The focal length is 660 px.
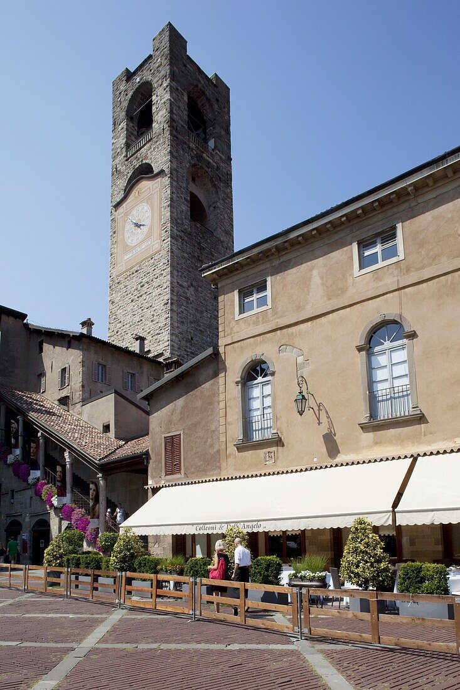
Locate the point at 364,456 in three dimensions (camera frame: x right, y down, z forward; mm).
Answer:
(3290, 2729, 16219)

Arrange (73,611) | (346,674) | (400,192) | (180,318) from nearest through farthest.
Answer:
(346,674)
(73,611)
(400,192)
(180,318)

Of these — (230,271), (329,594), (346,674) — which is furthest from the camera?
(230,271)

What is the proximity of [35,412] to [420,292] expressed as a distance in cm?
2021

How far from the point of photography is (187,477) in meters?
20.5

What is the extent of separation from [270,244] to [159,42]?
33714 millimetres

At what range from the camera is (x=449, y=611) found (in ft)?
37.0

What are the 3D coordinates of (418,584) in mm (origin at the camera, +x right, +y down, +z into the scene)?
(3593, 4569, 12633)

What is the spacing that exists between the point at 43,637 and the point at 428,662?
602cm

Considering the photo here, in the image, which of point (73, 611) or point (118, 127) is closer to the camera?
point (73, 611)

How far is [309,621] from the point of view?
10.4m

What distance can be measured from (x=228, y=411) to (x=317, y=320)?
13.2 feet

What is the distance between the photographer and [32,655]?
918 centimetres

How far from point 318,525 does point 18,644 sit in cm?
701

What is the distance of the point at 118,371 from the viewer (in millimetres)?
34469

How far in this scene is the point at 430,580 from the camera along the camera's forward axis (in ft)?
41.1

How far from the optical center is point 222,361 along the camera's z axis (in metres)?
20.4

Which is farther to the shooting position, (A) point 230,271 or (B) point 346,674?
(A) point 230,271

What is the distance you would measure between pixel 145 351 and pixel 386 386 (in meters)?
24.2

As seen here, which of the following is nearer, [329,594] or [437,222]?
[329,594]

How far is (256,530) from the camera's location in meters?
15.9

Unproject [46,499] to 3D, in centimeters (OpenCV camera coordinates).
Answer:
(-761, 640, 2739)

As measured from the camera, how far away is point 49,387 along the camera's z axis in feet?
114
